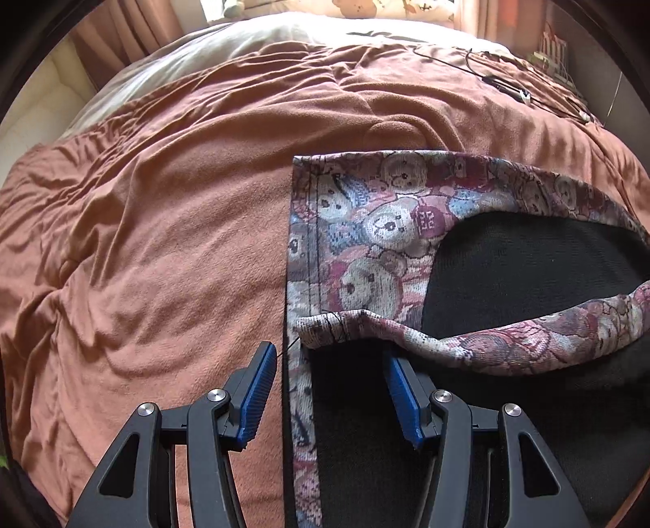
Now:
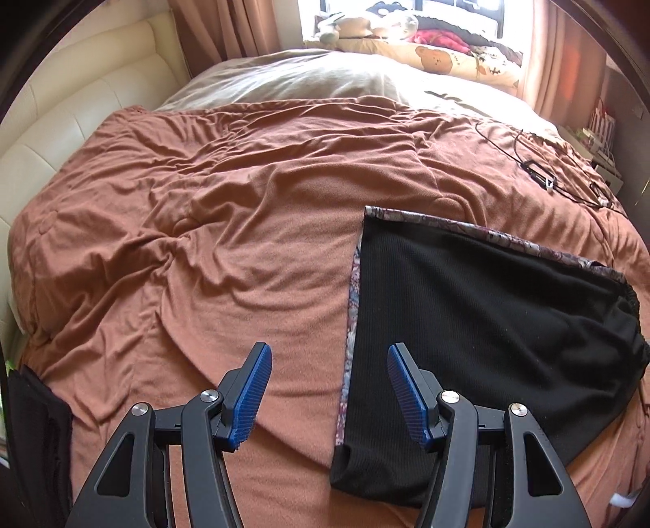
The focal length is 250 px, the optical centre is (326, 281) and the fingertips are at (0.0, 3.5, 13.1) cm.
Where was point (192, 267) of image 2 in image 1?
[71, 325]
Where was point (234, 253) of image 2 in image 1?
[103, 295]
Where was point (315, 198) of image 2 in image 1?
[187, 179]
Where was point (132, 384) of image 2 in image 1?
[68, 478]
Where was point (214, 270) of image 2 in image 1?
[88, 325]
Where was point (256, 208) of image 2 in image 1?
[120, 221]
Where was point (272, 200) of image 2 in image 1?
[136, 203]
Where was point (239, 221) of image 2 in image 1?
[106, 247]
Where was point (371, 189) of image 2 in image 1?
[266, 139]
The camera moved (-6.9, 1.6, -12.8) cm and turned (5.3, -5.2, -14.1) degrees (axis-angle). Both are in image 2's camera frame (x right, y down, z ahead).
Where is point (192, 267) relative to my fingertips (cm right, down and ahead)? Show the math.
Same point in image 1: (71, 325)
Lens distortion: too large to triangulate
Depth ≈ 29.8 cm
Right of the camera ≈ -17.7 cm
Down from the camera ≈ -1.9 cm
From the fingertips = (right, down, depth) − fingertips = (-17.7, -1.9, 29.8) − (0.0, 3.5, 13.1) = (-17.7, -5.4, 16.7) cm
Would the fingertips close on that exact spot? no
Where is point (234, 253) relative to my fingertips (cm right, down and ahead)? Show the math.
Same point in image 1: (103, 295)
Lens distortion: too large to triangulate
Depth ≈ 30.8 cm
Right of the camera ≈ -11.9 cm
Down from the camera ≈ -3.6 cm
From the fingertips = (right, down, depth) − fingertips = (-11.9, -3.6, 30.8) − (0.0, 3.5, 13.1) = (-11.9, -7.1, 17.7) cm
Would the fingertips close on that exact spot? no
